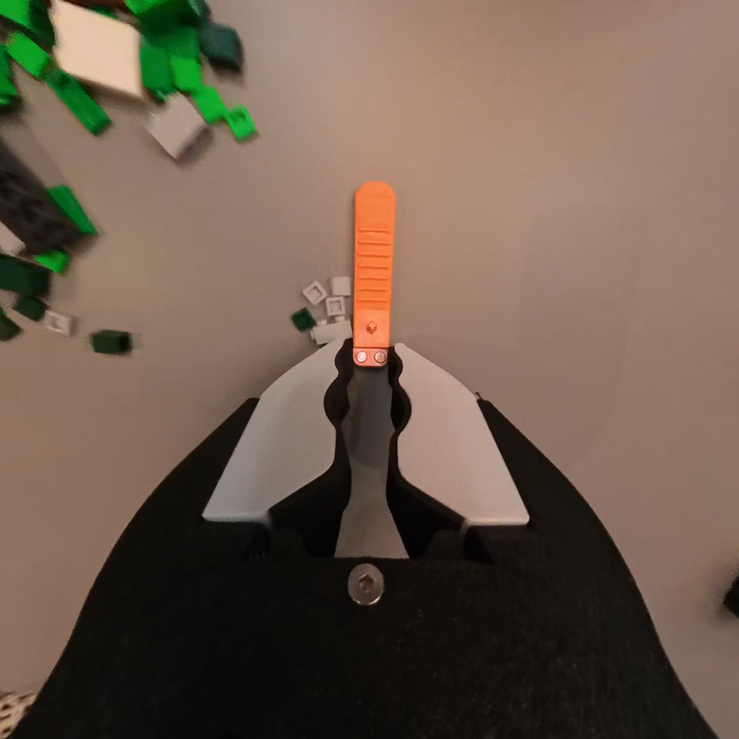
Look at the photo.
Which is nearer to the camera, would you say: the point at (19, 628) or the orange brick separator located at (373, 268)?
The orange brick separator located at (373, 268).

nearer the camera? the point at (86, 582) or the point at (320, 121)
The point at (320, 121).

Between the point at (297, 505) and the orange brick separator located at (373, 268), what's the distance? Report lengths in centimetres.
9.6 centimetres.

